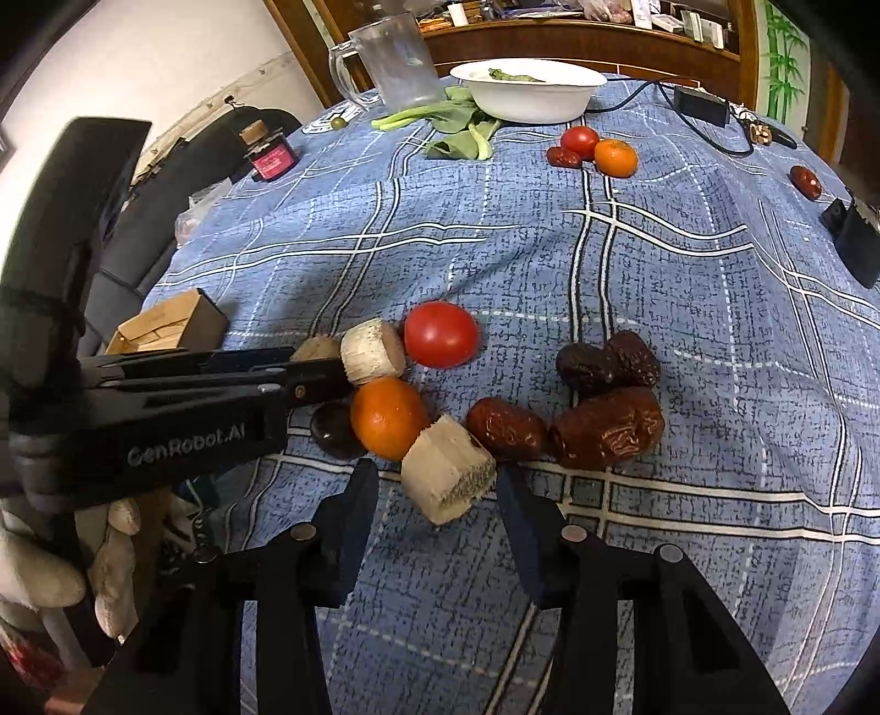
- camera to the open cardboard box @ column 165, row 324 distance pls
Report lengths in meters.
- I'd estimate 0.240 m.
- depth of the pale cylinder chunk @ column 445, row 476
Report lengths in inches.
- Roughly 4.1 in from the viewpoint.
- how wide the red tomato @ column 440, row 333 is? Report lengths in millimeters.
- I'd estimate 34 mm.
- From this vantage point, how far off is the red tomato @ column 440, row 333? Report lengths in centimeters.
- Maybe 13.9 cm.
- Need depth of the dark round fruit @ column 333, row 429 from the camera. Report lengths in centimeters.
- Roughly 13.5 cm.
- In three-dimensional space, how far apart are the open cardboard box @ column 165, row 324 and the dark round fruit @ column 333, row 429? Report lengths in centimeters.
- Straight line: 24.6 cm.
